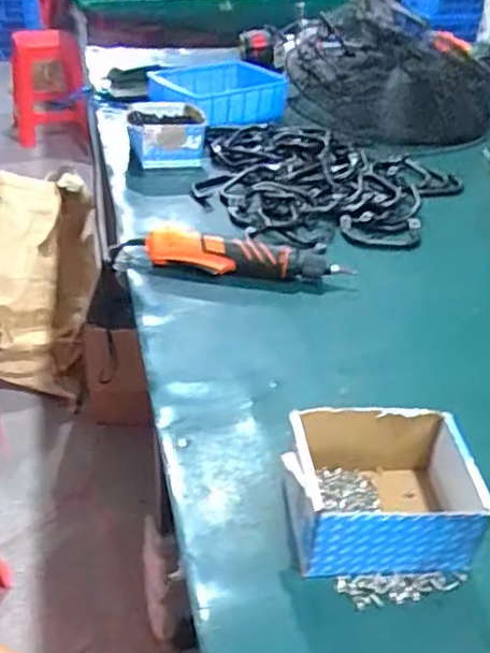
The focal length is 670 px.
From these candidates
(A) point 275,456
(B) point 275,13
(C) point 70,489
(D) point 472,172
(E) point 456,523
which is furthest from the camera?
(B) point 275,13

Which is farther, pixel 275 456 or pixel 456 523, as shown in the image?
pixel 275 456

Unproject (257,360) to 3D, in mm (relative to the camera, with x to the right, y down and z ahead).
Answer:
(13, 36, 706)

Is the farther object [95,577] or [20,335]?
[20,335]

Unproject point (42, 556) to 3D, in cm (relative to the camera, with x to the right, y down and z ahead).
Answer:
(-40.3, 45.8, 134.1)

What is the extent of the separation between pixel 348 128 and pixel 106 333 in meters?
0.66

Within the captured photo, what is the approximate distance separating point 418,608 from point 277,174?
688 mm

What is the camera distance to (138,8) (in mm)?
2414

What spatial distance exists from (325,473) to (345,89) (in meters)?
0.89

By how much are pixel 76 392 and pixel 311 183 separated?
2.938 ft

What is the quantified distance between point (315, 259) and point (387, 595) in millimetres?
447

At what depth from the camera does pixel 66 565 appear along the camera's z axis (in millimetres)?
1324

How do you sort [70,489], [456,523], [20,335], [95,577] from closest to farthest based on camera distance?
1. [456,523]
2. [95,577]
3. [70,489]
4. [20,335]

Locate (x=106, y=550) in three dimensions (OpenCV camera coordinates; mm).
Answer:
(-272, 440, 1326)

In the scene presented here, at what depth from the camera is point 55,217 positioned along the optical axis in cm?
166.3

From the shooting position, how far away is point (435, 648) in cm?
46.5

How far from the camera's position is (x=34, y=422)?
161.8 cm

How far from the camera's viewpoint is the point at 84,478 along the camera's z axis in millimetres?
1479

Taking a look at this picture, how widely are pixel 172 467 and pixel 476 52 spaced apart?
51.33 inches

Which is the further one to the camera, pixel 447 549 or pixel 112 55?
pixel 112 55

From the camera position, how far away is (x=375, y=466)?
583 mm

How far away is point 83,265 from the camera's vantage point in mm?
1690

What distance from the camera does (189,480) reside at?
573 mm
